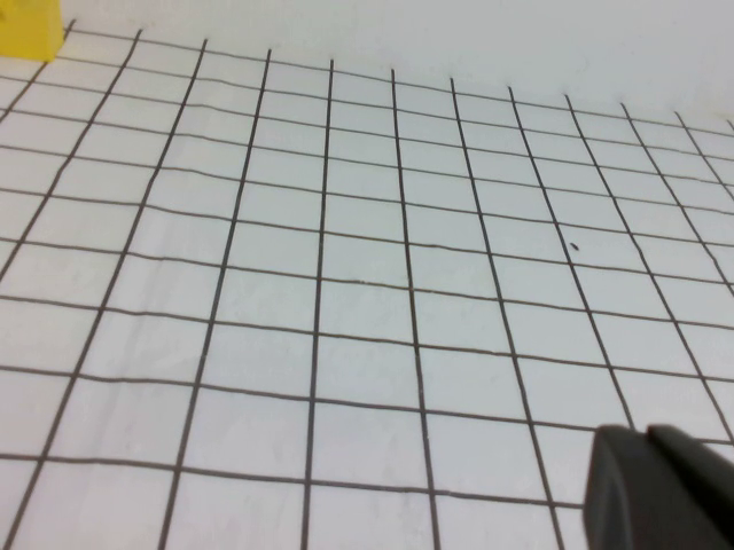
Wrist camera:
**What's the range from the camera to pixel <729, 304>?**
0.445m

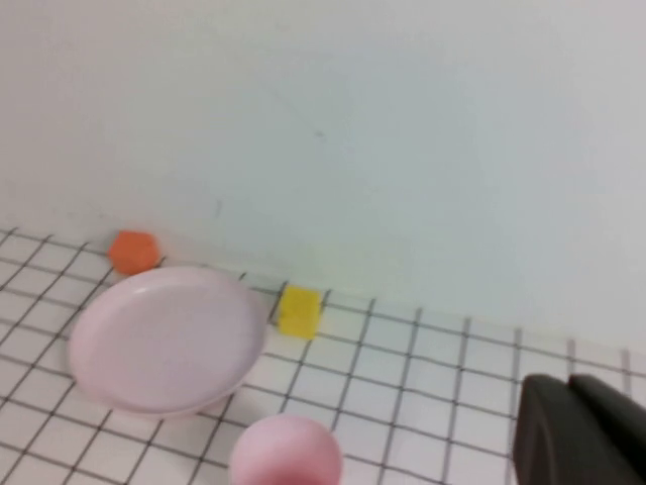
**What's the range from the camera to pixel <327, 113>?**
0.504m

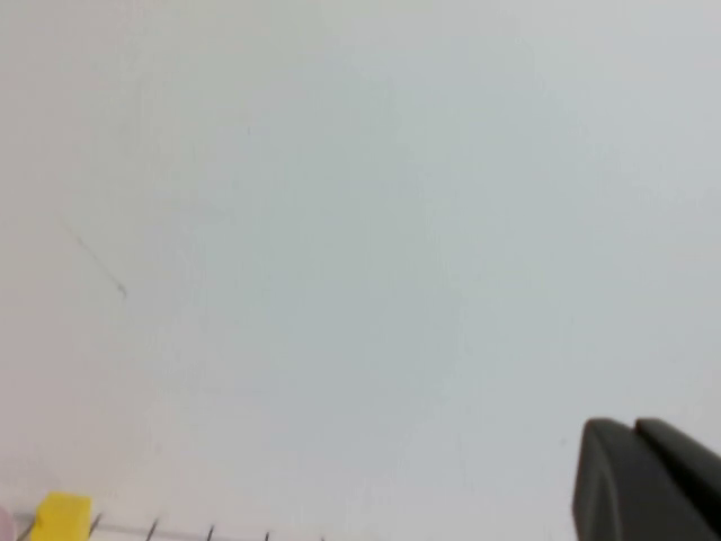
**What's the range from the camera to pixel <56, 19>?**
0.502m

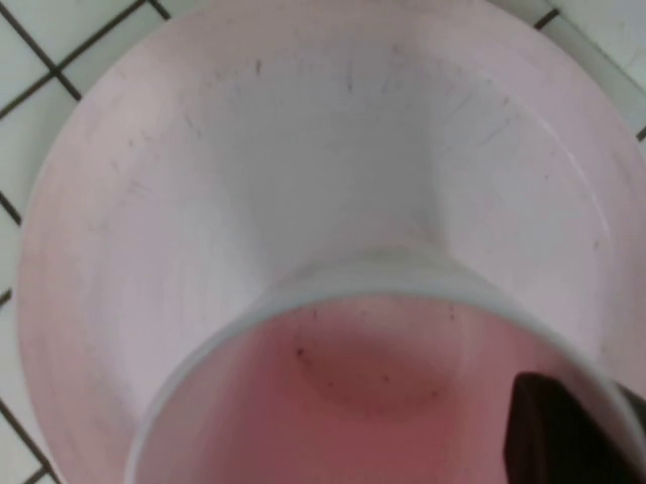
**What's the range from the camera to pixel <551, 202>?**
0.213m

